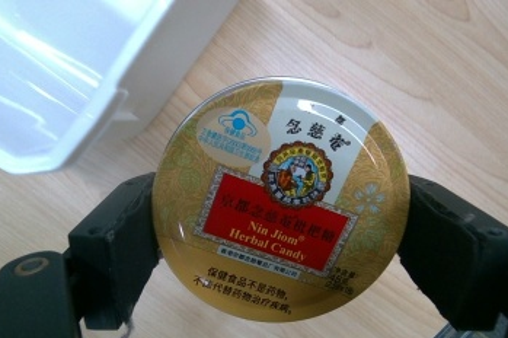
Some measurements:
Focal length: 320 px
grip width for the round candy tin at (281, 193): 6.0cm
